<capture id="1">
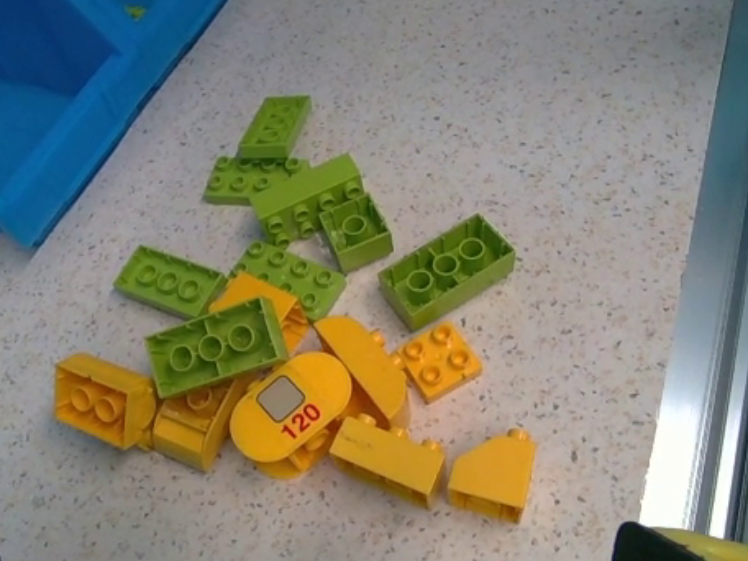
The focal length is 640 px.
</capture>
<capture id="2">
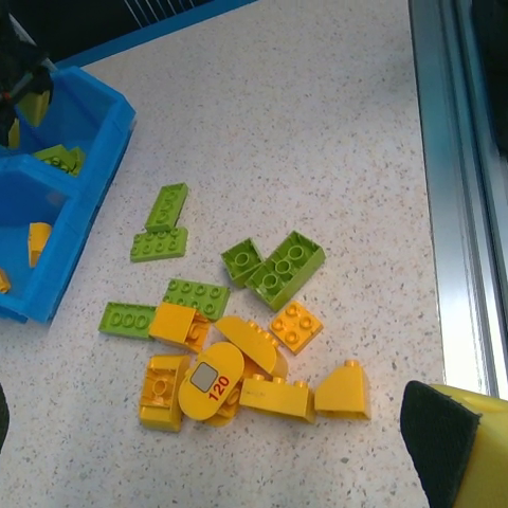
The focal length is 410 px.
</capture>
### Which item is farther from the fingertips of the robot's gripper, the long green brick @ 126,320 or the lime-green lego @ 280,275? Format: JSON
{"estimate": "long green brick"}

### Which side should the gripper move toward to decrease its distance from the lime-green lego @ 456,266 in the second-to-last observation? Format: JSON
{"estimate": "right"}

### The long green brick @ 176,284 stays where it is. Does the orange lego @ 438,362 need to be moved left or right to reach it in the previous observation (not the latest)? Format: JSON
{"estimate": "left"}

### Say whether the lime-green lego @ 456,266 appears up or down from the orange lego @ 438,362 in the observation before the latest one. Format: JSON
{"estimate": "up"}

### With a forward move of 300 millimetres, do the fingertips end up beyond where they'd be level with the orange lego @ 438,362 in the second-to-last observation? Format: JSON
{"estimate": true}

